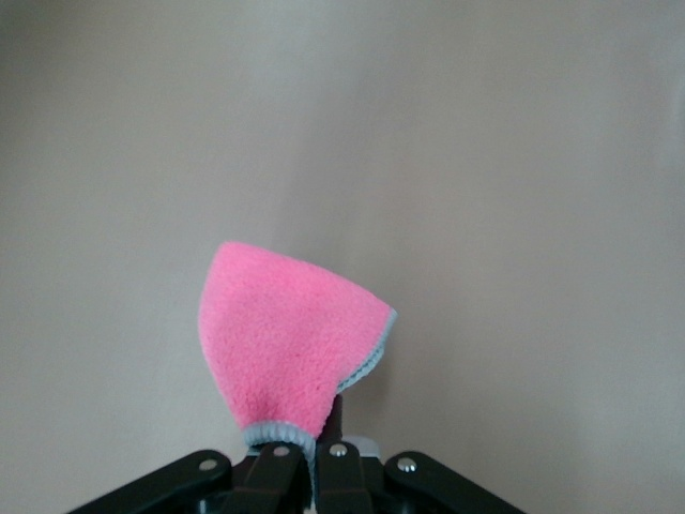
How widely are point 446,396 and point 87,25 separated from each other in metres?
0.579

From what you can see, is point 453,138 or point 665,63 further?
point 665,63

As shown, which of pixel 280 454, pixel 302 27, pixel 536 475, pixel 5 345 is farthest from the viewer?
pixel 302 27

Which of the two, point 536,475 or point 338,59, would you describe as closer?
point 536,475

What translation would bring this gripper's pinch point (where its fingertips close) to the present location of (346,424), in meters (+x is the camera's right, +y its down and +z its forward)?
(0.011, 0.098, 0.243)

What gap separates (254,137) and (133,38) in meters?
0.188

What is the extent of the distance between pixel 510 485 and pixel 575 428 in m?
0.096

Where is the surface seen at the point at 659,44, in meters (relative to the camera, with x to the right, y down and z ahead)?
(0.457, -0.316, 0.601)

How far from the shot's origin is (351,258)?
450 mm

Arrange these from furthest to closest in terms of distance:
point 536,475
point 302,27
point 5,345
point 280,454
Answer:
point 302,27 → point 536,475 → point 5,345 → point 280,454

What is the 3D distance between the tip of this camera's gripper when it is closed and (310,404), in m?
0.021

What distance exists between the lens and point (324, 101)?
496 mm

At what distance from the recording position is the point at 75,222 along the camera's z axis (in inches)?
16.42

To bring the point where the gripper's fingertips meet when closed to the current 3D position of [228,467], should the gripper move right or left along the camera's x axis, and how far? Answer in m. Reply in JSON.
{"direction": "left", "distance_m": 0.022}

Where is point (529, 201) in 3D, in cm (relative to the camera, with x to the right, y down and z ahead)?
(22.3, -7.3, 50.2)

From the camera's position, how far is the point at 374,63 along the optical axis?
0.519 m

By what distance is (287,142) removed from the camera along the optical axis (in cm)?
47.4

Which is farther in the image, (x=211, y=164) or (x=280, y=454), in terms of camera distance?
(x=211, y=164)

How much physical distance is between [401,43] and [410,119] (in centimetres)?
11.2

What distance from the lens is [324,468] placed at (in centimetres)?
10.9

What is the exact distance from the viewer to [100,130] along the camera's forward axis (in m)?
0.445

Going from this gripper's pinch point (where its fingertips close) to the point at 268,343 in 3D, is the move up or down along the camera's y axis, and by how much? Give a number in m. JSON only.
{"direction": "up", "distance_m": 0.031}

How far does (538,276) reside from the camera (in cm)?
47.8

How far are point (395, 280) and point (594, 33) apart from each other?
1.570 ft

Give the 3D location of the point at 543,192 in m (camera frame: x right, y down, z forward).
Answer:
(0.243, -0.085, 0.508)

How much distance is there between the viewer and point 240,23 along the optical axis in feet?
1.661

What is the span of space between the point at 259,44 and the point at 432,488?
1.737 feet
